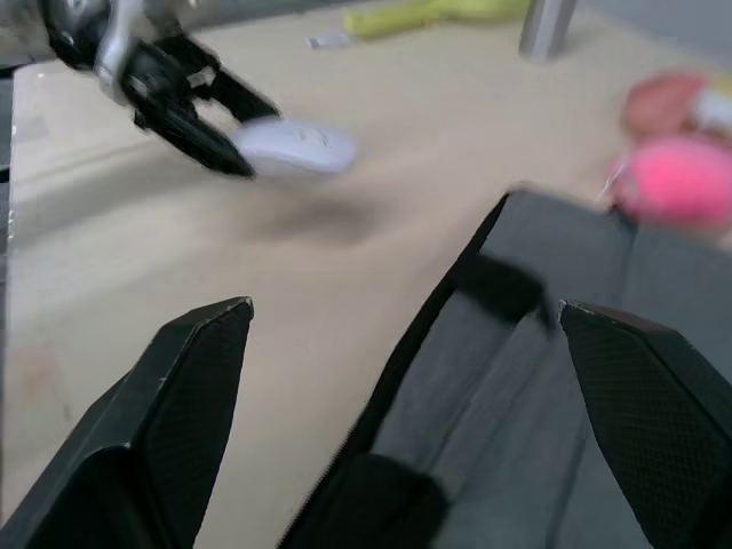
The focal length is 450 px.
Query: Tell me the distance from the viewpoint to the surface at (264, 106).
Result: 35.2 cm, roughly.
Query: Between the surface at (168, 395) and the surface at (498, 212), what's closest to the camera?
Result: That would be the surface at (168, 395).
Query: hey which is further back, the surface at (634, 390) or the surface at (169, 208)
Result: That would be the surface at (169, 208).
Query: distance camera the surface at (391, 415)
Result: The depth is 20.3 cm.
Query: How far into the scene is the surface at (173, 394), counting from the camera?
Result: 6.4 cm, roughly.
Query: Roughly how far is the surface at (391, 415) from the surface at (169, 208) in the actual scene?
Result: They're about 24.5 cm apart.
